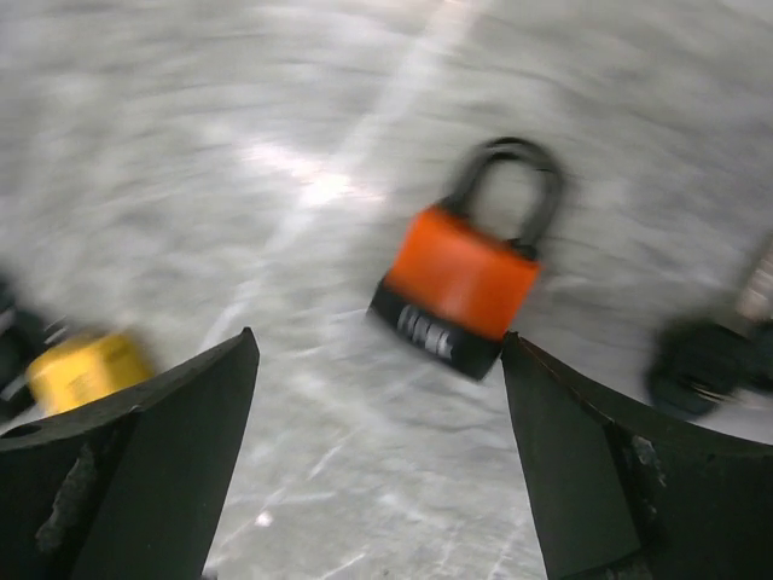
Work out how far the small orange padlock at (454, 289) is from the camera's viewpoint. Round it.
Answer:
14 cm
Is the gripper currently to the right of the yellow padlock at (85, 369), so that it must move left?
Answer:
Yes
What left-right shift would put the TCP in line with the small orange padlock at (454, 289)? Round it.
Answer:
2 cm right
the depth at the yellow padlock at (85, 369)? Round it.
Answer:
21 cm
